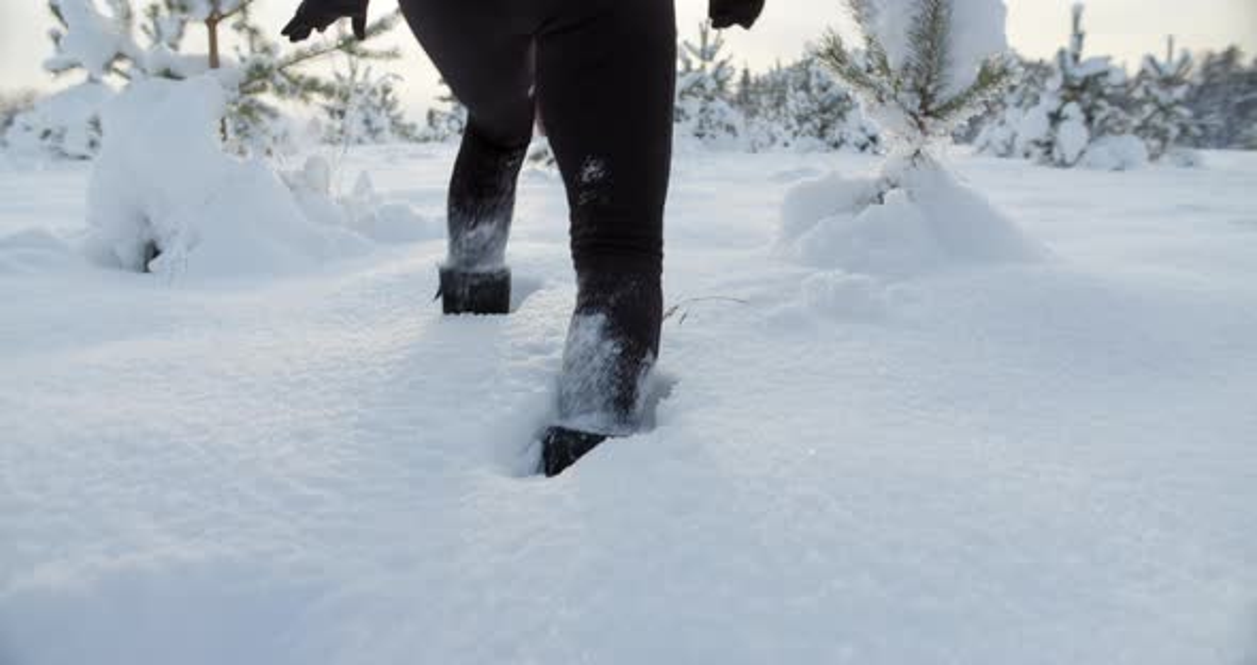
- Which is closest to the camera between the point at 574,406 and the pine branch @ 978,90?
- the point at 574,406
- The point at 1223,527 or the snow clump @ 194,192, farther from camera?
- the snow clump @ 194,192
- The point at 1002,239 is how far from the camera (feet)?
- approximately 7 feet
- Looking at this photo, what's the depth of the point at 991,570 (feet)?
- approximately 3 feet
